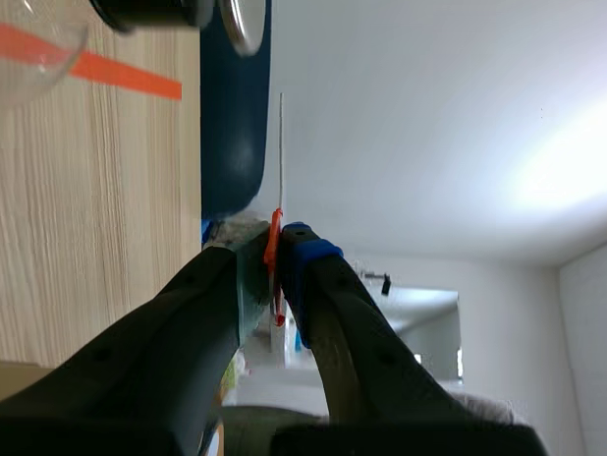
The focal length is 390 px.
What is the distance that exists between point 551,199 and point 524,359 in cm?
114.1

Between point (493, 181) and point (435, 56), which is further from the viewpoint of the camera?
point (493, 181)

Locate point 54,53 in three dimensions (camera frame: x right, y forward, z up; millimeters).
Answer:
(-157, 242, 110)

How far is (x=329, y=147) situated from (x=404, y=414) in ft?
5.021

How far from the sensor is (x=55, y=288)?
260 mm

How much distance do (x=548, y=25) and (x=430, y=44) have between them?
0.975 ft

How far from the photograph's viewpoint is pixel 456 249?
2369 mm

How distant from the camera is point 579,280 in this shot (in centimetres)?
226.1

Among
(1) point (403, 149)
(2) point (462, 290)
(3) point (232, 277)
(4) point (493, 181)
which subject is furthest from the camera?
(2) point (462, 290)

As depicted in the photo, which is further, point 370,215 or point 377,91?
point 370,215

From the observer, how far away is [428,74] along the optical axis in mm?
1157

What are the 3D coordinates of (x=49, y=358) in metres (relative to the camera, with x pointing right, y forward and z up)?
(-0.170, 0.259, -0.087)

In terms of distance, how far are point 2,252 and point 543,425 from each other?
2.779m

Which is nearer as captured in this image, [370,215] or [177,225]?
[177,225]

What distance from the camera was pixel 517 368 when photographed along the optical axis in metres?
2.320

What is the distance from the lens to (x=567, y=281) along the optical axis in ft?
7.777

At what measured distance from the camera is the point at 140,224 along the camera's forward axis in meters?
0.372

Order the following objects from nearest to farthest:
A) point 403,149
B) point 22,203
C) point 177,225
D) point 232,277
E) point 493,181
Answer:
1. point 232,277
2. point 22,203
3. point 177,225
4. point 403,149
5. point 493,181

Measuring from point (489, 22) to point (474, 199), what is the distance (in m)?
0.962

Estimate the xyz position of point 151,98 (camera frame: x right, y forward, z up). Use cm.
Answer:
(-14.7, 37.1, 12.5)

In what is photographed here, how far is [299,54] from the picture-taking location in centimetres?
113.9

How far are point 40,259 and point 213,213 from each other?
31.4 cm

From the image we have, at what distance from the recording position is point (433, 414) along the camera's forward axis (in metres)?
0.056
